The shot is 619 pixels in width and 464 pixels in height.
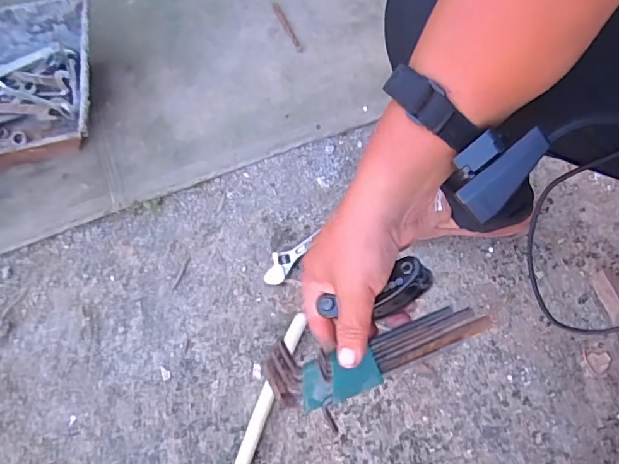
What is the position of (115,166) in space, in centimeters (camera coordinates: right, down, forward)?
(-31.6, -11.0, 91.8)

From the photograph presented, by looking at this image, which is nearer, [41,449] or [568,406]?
[568,406]

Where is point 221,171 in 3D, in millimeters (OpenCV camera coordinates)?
(-140, -103, 889)

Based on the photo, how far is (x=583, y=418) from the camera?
0.641 metres

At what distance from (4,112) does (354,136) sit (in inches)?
23.61

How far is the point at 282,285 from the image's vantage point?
800 millimetres

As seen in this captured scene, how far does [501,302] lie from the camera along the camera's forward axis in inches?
28.13

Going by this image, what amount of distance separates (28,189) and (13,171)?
0.158ft

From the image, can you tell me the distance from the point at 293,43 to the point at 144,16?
295 mm

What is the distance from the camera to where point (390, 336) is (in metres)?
0.389

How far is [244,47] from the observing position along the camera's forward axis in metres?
0.978

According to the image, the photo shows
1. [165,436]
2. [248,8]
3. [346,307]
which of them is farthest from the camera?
[248,8]

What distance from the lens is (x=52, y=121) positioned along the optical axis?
93.7cm

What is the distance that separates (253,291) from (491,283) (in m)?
0.377

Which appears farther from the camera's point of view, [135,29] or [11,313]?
[135,29]

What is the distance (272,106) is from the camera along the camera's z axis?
2.985 feet

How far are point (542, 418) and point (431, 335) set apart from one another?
1.328ft

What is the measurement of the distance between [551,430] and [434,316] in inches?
16.39

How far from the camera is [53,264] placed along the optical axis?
90.0 cm

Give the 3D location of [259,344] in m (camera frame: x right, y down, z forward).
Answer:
(-0.068, 0.174, 0.782)

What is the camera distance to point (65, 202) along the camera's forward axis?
922mm

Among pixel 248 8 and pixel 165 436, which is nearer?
pixel 165 436

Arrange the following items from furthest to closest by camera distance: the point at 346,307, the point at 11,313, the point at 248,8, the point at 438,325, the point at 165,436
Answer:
the point at 248,8, the point at 11,313, the point at 165,436, the point at 438,325, the point at 346,307
